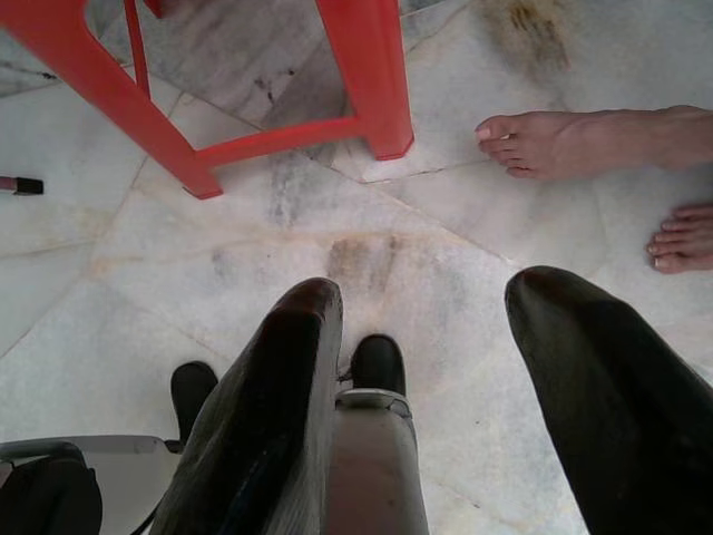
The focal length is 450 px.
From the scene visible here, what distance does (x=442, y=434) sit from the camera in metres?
0.63

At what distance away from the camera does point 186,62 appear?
68.1cm

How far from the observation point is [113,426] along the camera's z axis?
0.66m

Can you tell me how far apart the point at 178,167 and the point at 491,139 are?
383mm

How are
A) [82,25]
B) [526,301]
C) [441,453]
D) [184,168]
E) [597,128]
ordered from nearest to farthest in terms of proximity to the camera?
[526,301] < [82,25] < [597,128] < [184,168] < [441,453]

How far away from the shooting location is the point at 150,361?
660 millimetres

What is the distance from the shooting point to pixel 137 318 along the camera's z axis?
2.181 ft

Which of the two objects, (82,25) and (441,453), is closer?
(82,25)

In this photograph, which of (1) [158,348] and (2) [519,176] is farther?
(1) [158,348]

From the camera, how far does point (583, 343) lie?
71 mm

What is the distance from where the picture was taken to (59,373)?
666 mm

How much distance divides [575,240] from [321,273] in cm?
36.5

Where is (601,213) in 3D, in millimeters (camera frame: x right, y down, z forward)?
(345, -74, 640)

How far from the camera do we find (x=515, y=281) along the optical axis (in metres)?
0.10

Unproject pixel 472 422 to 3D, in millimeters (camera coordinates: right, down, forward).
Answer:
(159, 220, 627)

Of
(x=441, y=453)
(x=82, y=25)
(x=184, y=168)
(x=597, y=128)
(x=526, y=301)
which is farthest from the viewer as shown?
(x=441, y=453)

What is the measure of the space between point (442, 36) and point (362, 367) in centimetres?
49.6

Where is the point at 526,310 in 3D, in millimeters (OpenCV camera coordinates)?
(35, 9, 94)

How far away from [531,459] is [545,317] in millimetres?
628

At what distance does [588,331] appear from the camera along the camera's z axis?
7.0 cm

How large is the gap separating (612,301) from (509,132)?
0.50 meters

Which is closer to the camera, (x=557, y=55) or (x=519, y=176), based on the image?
(x=519, y=176)

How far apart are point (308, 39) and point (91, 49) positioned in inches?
15.57
